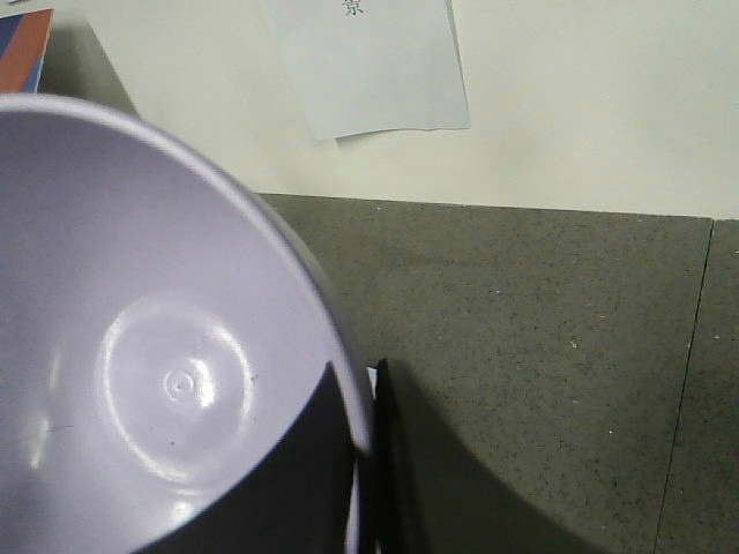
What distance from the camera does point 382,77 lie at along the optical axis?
64.0 cm

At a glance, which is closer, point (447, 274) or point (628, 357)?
point (628, 357)

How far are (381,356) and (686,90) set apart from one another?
377 millimetres

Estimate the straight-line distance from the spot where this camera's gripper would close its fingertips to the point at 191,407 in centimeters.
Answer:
6.2

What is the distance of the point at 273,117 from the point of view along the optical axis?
30.96 inches

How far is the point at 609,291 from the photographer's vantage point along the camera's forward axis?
1.822 ft

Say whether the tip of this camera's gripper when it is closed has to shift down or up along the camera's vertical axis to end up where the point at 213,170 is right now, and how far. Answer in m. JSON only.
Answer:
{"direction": "up", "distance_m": 0.047}

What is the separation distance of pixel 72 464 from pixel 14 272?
0.055m

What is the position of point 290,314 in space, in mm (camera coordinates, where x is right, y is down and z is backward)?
(-19, 13, -136)

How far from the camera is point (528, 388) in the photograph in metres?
0.503

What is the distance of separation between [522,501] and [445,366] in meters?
0.489

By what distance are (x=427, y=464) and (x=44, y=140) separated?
0.341 feet

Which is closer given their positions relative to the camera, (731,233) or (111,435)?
(111,435)

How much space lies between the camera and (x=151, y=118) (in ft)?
3.037

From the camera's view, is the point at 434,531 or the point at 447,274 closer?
the point at 434,531

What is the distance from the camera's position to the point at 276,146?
2.709ft

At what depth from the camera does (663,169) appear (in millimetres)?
573

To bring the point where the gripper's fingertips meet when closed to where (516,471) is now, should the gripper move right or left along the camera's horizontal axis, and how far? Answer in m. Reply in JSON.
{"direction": "right", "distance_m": 0.118}

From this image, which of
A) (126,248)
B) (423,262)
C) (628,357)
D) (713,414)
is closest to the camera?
(126,248)

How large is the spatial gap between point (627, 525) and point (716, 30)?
0.396 meters

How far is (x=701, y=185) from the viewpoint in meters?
0.566

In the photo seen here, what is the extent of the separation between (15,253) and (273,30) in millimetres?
566

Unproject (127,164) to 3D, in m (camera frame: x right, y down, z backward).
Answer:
(-0.054, -0.021, -0.127)

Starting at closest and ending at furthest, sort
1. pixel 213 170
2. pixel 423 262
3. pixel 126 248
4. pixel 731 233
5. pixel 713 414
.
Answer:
1. pixel 213 170
2. pixel 126 248
3. pixel 713 414
4. pixel 731 233
5. pixel 423 262

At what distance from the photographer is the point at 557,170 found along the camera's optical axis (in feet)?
2.070

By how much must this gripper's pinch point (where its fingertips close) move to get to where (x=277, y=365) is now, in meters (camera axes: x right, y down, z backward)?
(-0.023, -0.003, -0.024)

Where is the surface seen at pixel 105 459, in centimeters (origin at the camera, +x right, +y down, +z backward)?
(-7.3, 5.6, -15.9)
